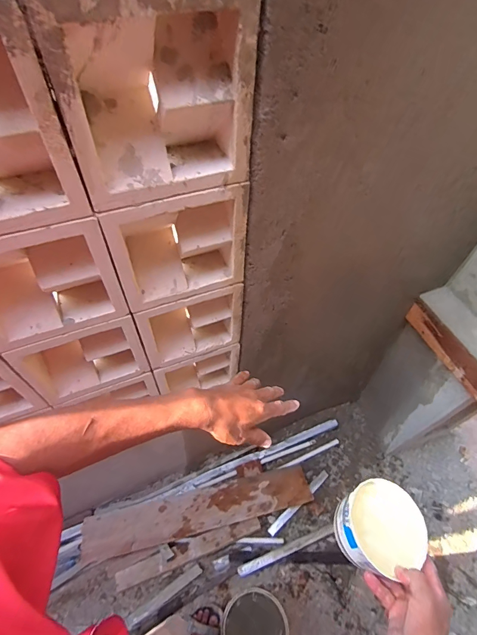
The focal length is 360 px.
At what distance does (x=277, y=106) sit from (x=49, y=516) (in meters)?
0.48

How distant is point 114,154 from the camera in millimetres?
410

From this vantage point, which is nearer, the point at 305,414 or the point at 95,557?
the point at 95,557

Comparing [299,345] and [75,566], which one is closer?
[299,345]

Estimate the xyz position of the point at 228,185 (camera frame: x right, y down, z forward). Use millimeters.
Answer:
(-13, -173, 471)

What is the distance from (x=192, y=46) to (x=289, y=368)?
782 millimetres

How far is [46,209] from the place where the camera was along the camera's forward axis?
40.1 cm

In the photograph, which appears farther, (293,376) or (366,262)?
(293,376)

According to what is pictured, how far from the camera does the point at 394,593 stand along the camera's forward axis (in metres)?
0.49

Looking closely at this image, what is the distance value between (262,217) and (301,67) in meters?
0.19

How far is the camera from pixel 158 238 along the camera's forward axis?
0.56 meters

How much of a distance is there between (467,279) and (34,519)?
1.01 metres

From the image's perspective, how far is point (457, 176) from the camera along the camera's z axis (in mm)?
644

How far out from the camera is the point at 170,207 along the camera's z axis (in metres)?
0.46

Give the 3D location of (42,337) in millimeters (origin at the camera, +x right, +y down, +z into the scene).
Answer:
(-296, 30, 542)

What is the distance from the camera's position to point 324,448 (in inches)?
52.95

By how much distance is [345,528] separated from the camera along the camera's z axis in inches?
19.68

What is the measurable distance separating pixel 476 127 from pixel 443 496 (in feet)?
4.04

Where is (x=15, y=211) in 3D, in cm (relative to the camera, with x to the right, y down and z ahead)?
(-24.4, -11.6, 39.4)

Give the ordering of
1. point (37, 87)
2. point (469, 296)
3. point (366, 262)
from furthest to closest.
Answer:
point (469, 296)
point (366, 262)
point (37, 87)

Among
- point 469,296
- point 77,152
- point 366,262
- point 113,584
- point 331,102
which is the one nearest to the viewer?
point 77,152

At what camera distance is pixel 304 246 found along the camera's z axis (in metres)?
0.63

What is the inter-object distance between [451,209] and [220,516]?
3.601 feet
